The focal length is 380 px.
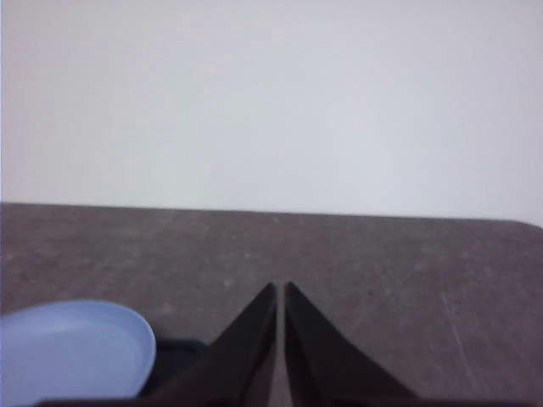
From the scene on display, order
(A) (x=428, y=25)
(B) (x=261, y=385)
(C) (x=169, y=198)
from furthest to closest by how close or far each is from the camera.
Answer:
(C) (x=169, y=198) > (A) (x=428, y=25) > (B) (x=261, y=385)

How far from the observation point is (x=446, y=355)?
0.395 m

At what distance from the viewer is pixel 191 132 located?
27.92 inches

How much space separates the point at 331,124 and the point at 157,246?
368mm

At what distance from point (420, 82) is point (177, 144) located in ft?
1.471

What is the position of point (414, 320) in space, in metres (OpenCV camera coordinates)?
(0.158, 0.138, 0.449)

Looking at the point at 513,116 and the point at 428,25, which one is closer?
the point at 428,25

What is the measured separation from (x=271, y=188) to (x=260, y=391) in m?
0.668

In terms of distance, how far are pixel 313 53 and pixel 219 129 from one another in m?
0.212

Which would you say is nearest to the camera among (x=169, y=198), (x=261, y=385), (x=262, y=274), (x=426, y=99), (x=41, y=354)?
(x=261, y=385)

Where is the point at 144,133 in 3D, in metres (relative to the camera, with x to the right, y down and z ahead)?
(-0.248, -0.128, 0.712)

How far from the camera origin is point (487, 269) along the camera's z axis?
0.574 meters

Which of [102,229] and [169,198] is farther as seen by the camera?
[169,198]

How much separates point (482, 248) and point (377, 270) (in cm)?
21.3

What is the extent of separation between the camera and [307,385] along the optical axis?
0.077 metres

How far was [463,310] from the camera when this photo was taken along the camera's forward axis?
1.546 feet

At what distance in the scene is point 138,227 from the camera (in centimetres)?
67.3

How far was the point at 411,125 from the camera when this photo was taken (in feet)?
2.280

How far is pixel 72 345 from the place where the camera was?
0.374 meters

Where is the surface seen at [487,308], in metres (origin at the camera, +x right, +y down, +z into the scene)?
(0.259, 0.131, 0.479)

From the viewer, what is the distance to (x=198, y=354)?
37.7 cm

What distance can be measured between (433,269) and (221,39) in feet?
1.651

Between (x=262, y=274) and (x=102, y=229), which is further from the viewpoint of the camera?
(x=102, y=229)
